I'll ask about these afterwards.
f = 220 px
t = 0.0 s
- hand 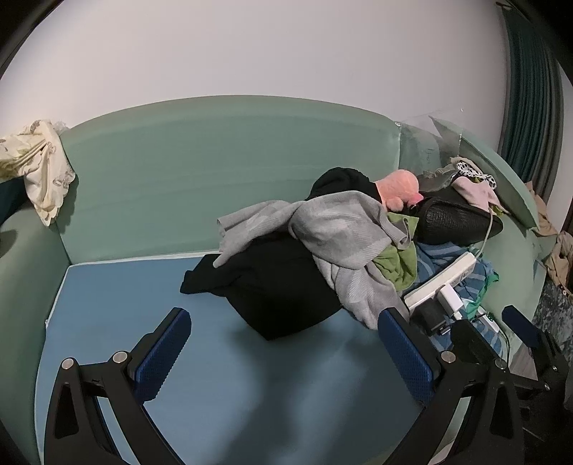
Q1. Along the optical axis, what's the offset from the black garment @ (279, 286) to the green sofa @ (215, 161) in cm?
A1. 6.7 cm

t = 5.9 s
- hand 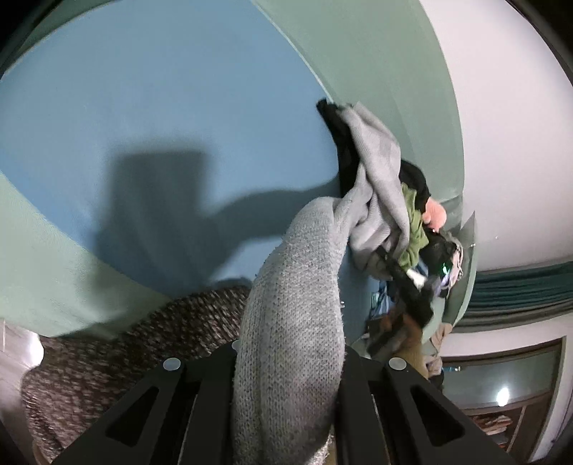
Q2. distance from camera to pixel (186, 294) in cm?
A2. 16.2 cm

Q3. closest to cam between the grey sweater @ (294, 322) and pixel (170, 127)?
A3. the grey sweater @ (294, 322)

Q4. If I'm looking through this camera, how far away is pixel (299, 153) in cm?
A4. 32.8 cm

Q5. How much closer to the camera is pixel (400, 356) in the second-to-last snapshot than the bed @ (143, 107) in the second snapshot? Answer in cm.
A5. 5.7 cm

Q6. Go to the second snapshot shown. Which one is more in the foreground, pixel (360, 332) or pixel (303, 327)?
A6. pixel (303, 327)

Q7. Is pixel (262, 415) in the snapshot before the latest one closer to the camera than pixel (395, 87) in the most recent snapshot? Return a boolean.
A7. true

